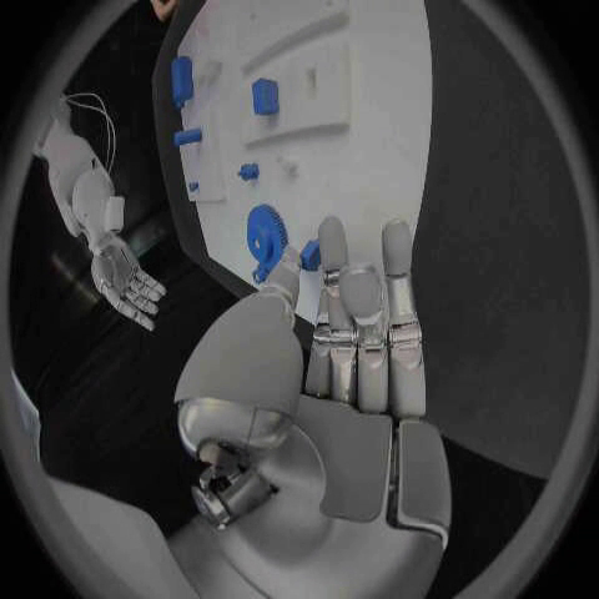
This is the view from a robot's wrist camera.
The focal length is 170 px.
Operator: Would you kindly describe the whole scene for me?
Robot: A wide, round-edged camera view looks past a silver and grey robotic hand toward a white work surface with blue pieces, including a round toothed one, and some pale pieces. A second, white robotic arm and hand is visible on the left against a dark floor. The area to the right of the surface is plain dark grey.
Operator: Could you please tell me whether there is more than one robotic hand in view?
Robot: Yes, there are two.
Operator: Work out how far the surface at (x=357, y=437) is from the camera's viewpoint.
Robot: 63 mm.
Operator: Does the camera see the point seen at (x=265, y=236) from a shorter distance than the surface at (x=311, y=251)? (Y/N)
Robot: N.
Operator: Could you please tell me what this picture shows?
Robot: It shows a robotic hand reaching toward a pale surface that holds several blue parts, with another robotic hand off to the left.
